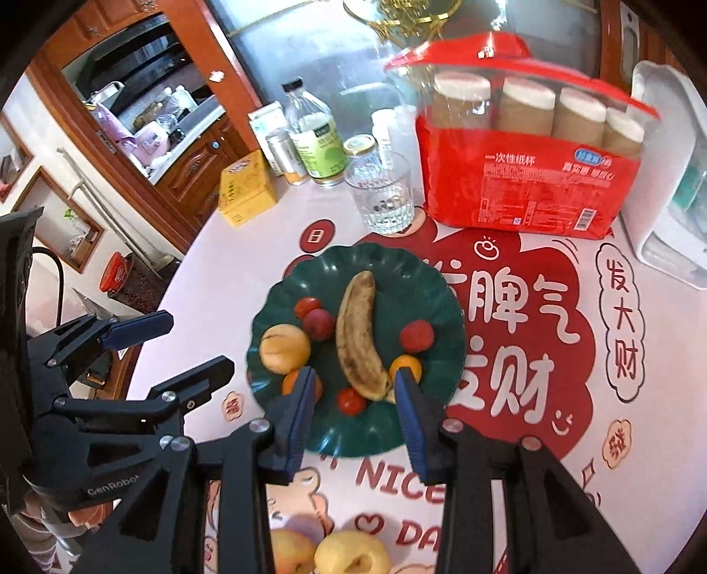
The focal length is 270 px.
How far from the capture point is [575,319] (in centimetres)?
23.3

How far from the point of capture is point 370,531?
0.653ft

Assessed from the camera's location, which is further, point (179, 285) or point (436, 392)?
point (179, 285)

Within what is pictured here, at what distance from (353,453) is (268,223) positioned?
1.240ft

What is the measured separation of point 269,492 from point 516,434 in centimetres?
27.1

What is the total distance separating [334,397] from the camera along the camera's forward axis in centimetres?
26.9

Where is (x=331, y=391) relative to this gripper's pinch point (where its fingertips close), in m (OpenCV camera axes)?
(-0.025, 0.056, 0.143)

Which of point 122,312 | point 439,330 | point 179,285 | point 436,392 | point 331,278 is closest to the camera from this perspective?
point 436,392

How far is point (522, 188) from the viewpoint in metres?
0.23

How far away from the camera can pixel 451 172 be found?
0.25 meters

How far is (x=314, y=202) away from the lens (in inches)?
16.76

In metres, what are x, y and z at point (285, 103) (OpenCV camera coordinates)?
(-0.131, -0.379, 0.396)

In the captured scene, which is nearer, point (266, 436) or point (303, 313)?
point (266, 436)

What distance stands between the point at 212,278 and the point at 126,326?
0.992ft

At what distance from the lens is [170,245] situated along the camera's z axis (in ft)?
3.69

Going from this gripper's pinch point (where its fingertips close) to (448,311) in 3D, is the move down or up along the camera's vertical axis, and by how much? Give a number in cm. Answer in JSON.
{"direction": "up", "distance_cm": 2.8}

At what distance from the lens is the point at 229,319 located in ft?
1.19

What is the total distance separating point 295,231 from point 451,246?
235 millimetres

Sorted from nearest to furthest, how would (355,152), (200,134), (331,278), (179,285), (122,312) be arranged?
(331,278)
(355,152)
(179,285)
(200,134)
(122,312)

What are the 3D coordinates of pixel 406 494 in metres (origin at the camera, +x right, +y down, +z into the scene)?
(0.050, 0.185, 0.211)

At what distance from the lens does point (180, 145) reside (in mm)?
930

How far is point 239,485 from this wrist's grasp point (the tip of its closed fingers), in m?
0.08

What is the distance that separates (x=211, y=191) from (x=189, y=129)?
0.39 m

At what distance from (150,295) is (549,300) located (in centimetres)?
150.4

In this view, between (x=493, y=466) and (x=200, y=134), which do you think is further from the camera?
(x=200, y=134)

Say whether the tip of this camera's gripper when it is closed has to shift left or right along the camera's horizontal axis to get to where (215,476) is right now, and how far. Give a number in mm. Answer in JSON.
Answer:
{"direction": "left", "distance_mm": 44}

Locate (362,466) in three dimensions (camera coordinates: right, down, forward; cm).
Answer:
(0.7, 16.3, 23.5)
